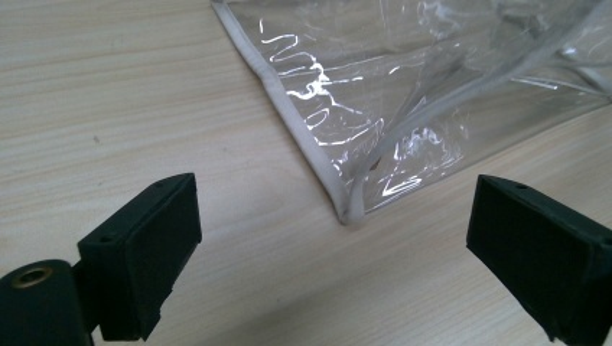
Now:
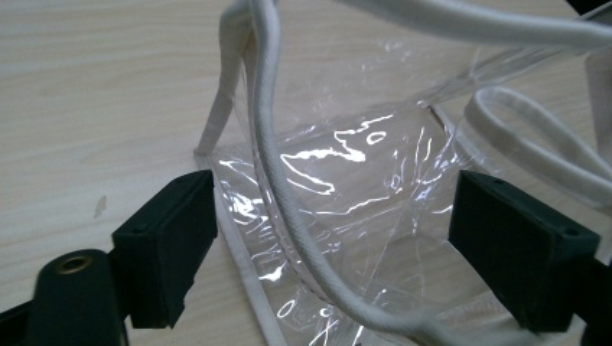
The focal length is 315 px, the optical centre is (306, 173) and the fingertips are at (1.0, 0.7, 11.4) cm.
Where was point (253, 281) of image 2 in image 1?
[279, 91]
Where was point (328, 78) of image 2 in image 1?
out of view
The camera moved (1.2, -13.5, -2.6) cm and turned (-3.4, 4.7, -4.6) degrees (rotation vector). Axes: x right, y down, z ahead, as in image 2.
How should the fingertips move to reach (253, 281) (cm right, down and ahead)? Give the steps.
In image 1: (279, 91)
Lens distortion: small
With the camera's turn undone = (279, 91) rotated by (3.4, -4.7, 4.6) degrees = (260, 67)
Disparity in y = 67 - 281 = -214 px
Pixels from centre = 67 - 173 = -106 px
Depth = (focal length × move down - pixels from centre × move ahead) / disparity = (315 × (-13.5) - (-106) × (-2.6)) / (-214) = (-4252.5 - 275.6) / (-214) = -4528.1 / (-214) = 21.2 cm
Right of the camera = (x - centre x) × depth / focal length = (253 - 306) × 21.2 / 315 = -3.6 cm
Down from the camera = (y - centre y) × depth / focal length = (281 - 173) × 21.2 / 315 = 7.3 cm
From the fingertips = (right, down, depth) - fingertips = (-3.6, 7.3, 21.2) - (1.0, 0.7, 11.4) = (-4.6, 6.6, 9.8) cm
Between the fingers? no
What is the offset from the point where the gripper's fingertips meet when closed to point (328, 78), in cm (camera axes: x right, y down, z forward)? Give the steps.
In image 1: out of view, so can't triangulate
Depth by eye ≈ 31.7 cm
Right of the camera = (x - centre x) × depth / focal length = (328 - 306) × 31.7 / 315 = 2.2 cm
Down from the camera = (y - centre y) × depth / focal length = (78 - 173) × 31.7 / 315 = -9.6 cm
From the fingertips = (right, down, depth) - fingertips = (2.2, -9.6, 31.7) - (1.0, 0.7, 11.4) = (1.2, -10.3, 20.3) cm
Between the fingers? no
